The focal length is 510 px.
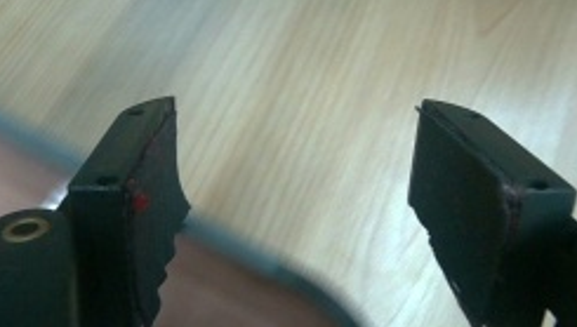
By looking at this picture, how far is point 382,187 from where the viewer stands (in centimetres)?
21.7

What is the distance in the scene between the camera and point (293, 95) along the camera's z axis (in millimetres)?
224

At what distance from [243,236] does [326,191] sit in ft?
0.126

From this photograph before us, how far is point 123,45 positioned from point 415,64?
5.21 inches

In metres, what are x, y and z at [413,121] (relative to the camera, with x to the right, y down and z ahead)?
(0.054, -0.019, 0.227)

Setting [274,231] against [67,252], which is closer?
[67,252]

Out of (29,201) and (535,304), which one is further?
(29,201)

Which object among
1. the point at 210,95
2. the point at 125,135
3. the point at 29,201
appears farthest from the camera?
the point at 210,95

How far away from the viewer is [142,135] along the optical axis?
3.22 inches

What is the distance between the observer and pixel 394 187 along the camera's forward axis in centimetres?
21.7

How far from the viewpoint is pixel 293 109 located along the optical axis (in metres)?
0.222

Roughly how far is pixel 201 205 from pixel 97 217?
13.8cm

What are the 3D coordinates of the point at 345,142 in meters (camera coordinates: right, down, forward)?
(0.024, -0.009, 0.220)

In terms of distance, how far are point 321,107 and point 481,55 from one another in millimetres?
81

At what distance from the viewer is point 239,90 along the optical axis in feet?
0.727

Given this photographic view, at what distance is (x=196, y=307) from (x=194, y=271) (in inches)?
0.50

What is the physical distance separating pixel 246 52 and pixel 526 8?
0.454ft

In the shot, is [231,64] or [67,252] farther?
[231,64]

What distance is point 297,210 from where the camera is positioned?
210 millimetres

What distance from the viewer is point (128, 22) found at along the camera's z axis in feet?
0.738

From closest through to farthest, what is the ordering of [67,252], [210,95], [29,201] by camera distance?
[67,252] < [29,201] < [210,95]

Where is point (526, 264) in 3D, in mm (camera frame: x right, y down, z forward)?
(35, 15, 80)

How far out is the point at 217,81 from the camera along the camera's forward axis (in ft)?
0.727
